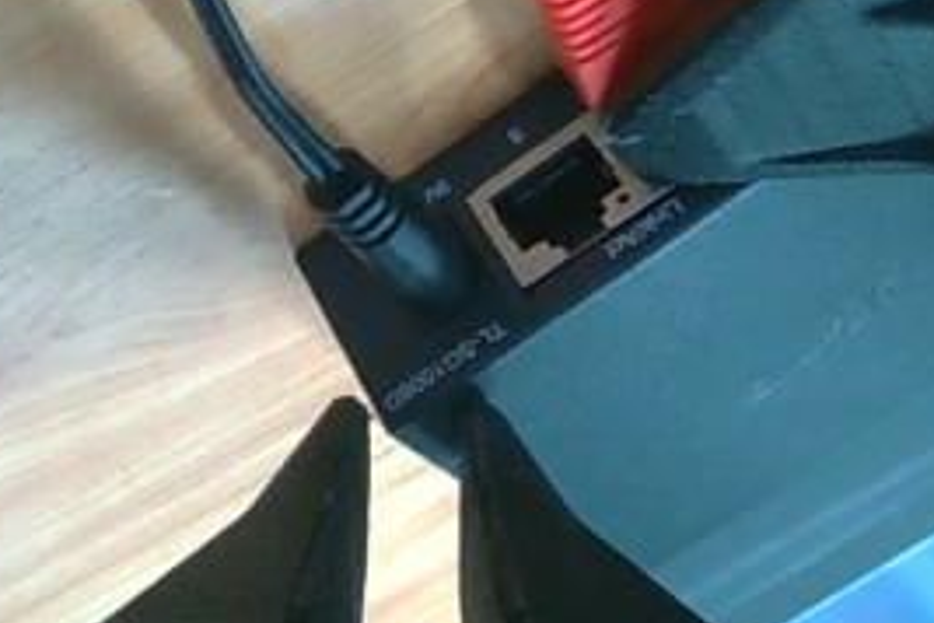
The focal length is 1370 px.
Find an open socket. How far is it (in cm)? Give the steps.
Pixel: (554, 204)
Edge pixels: (528, 153), (590, 242)
Size in the image = √((590 − 528)² + (242 − 153)²) = 108 px
Real size ≈ 1.2 cm
Depth = focal length × real size ÷ size in the image = 1370 × 1.2 ÷ 108 = 15.2 cm
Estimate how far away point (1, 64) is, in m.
0.114
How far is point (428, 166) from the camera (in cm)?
15.0
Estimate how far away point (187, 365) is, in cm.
16.2
